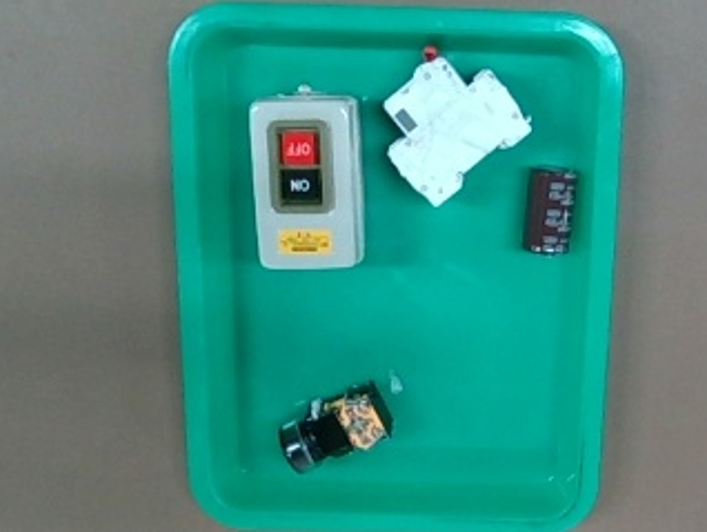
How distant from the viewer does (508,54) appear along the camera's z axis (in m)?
0.507

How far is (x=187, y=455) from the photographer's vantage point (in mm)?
573

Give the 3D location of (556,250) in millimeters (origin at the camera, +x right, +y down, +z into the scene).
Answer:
(123, -9, 508)

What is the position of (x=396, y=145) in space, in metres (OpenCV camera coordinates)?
(0.026, -0.069, 0.500)

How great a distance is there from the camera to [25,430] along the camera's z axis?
2.026ft

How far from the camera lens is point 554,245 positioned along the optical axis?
507mm

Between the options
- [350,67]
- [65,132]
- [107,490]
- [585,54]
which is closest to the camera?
[585,54]

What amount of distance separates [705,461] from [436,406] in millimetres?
186

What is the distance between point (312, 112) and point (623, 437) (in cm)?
29.3

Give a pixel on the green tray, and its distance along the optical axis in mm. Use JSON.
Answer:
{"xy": [443, 355], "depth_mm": 561}

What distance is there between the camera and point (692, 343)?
536 mm

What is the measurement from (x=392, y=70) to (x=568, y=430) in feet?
0.840

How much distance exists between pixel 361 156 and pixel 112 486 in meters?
0.290

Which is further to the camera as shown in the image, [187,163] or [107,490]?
[107,490]

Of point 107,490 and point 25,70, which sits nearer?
point 25,70

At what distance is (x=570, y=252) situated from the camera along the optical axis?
1.740ft

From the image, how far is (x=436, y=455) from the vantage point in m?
0.579

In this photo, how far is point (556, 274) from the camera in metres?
0.537
